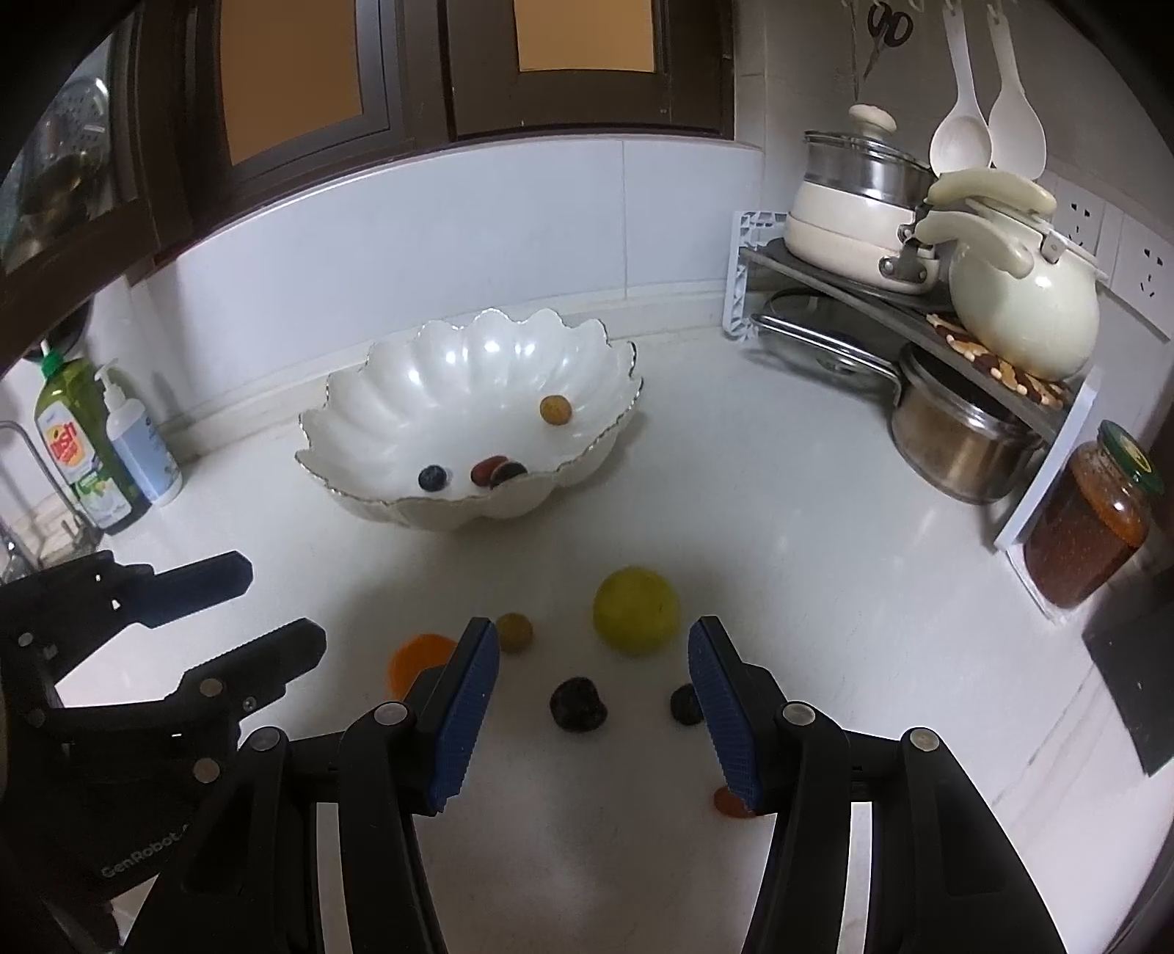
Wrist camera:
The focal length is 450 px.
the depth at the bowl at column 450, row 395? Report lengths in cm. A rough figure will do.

Approximately 43 centimetres.

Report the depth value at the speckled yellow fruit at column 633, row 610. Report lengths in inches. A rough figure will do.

Approximately 9 inches.

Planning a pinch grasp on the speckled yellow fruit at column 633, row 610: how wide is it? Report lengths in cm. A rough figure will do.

Approximately 5 centimetres.

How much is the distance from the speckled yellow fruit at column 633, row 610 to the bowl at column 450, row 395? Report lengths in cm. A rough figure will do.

Approximately 31 centimetres.

